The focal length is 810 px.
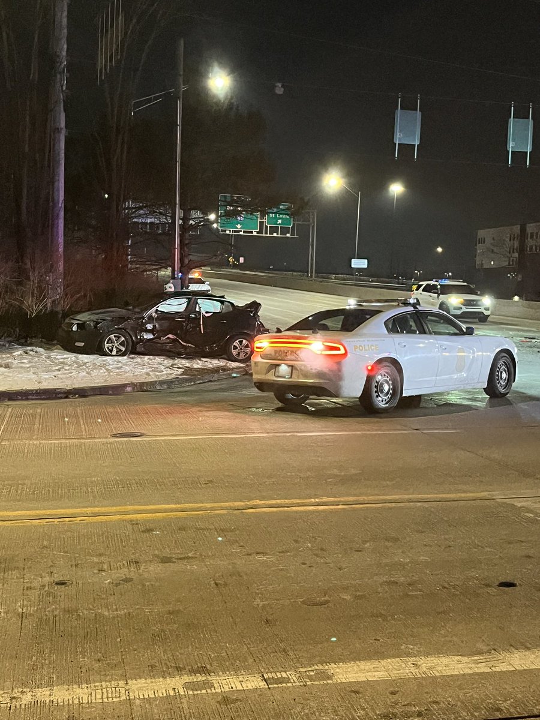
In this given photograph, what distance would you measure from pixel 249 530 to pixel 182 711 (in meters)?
2.61

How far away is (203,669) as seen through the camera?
3.85 metres

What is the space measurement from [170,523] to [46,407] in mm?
6744

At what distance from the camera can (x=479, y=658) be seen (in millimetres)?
4016

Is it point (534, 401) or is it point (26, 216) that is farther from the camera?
point (26, 216)

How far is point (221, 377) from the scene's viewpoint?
53.9 feet

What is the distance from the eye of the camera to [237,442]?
31.2ft

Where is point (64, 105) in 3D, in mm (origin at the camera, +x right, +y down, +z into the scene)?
(-5118, -6329, 20219)

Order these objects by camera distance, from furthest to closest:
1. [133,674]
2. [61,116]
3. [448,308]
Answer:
[448,308]
[61,116]
[133,674]

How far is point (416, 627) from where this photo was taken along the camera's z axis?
14.3 ft

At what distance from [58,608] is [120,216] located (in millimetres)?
30318

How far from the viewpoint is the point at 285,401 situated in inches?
489

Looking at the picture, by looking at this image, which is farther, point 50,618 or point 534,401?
point 534,401

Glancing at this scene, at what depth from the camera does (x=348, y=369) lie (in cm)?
1086

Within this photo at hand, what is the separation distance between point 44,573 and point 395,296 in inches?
1698

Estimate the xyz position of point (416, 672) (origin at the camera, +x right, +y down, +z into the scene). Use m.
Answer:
(0.70, 1.49, 3.85)

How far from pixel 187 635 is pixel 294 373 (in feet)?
23.0

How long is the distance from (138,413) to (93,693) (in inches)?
323

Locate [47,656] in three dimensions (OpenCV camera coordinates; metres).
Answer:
(-1.09, 1.44, 3.95)

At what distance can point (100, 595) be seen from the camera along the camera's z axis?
15.5ft

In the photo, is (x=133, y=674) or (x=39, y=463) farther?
(x=39, y=463)

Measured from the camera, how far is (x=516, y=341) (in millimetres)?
24594

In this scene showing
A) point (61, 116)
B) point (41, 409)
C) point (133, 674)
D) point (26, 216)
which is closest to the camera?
point (133, 674)
